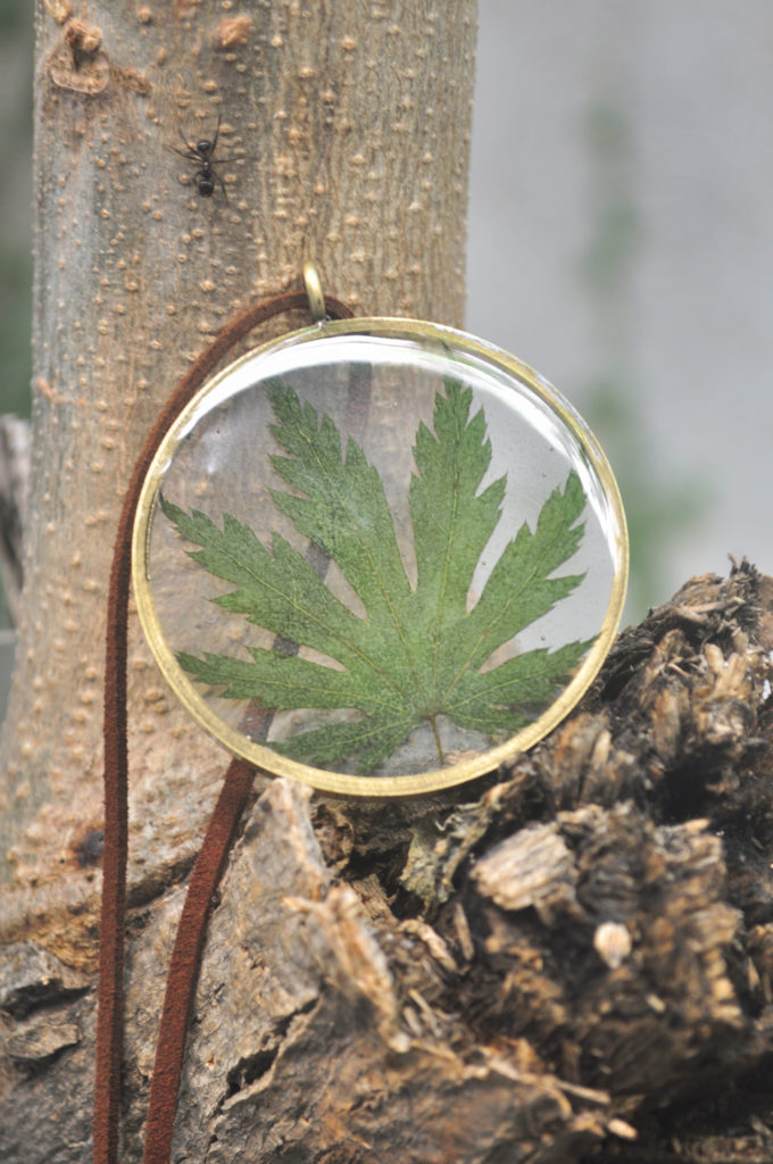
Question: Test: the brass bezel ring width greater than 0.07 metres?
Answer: no

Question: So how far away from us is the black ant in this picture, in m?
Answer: 0.135 metres

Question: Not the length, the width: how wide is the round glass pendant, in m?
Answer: 0.045 metres

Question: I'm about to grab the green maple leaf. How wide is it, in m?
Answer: 0.036 metres

